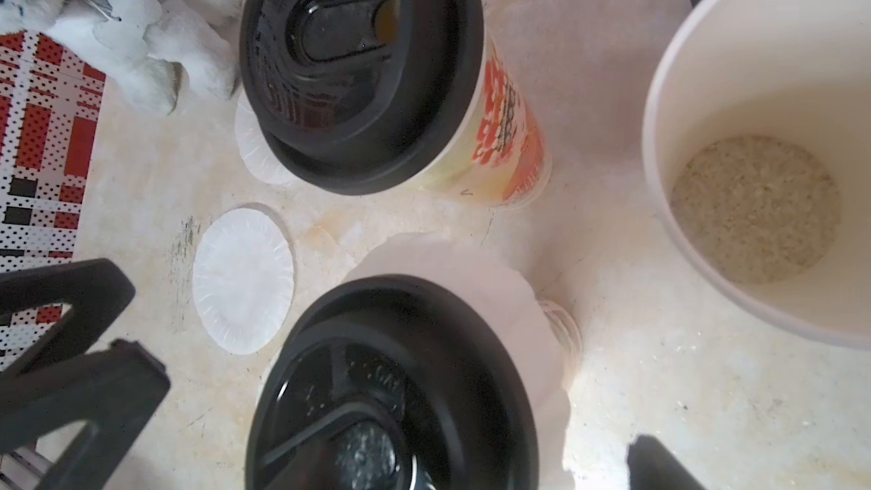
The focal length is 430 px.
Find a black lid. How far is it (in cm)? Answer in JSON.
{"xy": [363, 18], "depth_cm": 13.3}
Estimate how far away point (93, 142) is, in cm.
52.6
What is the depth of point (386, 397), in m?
0.108
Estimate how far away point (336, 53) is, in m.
0.135
